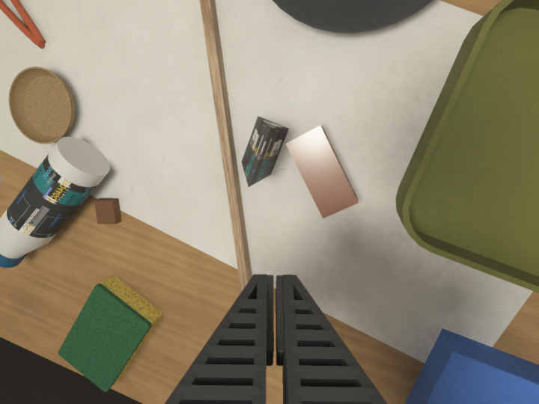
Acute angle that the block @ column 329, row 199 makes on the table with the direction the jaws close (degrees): 61
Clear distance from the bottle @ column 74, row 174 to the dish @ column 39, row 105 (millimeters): 12
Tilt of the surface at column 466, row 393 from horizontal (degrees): 0
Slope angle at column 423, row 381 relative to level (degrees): 90
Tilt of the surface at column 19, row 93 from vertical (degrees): 31
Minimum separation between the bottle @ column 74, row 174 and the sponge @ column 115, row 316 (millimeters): 64
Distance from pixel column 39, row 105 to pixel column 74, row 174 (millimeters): 98
